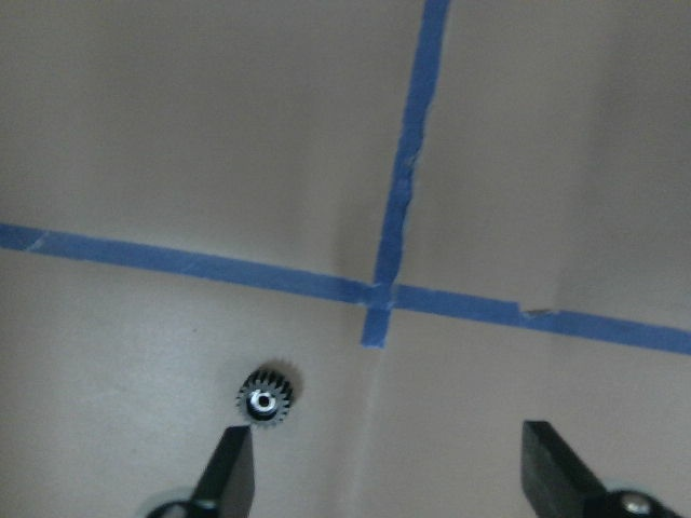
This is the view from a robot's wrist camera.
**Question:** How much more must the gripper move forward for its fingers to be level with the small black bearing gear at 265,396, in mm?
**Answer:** 43

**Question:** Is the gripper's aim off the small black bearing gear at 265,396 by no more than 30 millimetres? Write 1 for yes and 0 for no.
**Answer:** 0

